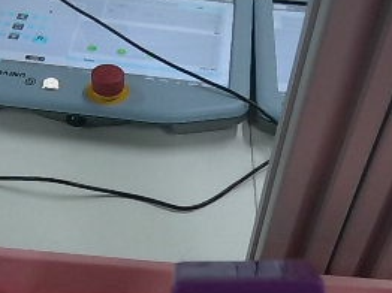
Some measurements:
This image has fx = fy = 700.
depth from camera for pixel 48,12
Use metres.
0.704
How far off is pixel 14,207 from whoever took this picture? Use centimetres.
55.3
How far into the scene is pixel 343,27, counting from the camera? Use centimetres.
21.6
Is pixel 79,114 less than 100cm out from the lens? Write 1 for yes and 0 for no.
1
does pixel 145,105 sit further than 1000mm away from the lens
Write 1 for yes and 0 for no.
0
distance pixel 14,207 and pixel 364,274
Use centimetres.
33.2
